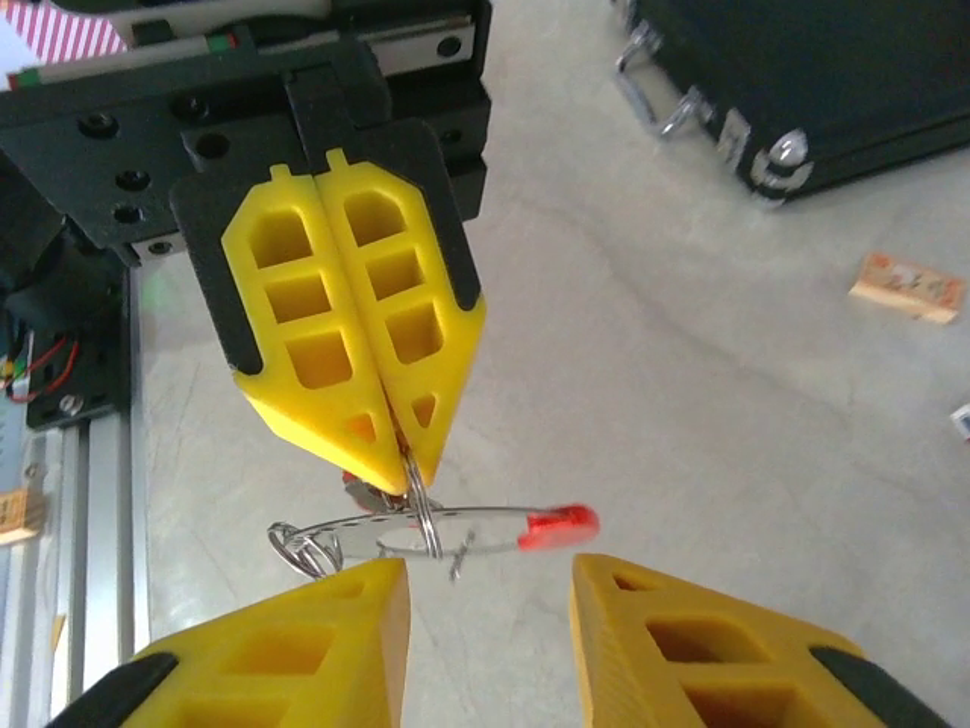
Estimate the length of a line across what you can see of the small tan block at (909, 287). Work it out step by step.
Actual size: about 3.3 cm
Opposite edges: (902, 310), (917, 265)
Size in the image = sqrt((917 - 902)^2 + (310 - 265)^2) = 47 px
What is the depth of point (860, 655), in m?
0.06
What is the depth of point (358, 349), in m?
0.11
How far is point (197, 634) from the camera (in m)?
0.07
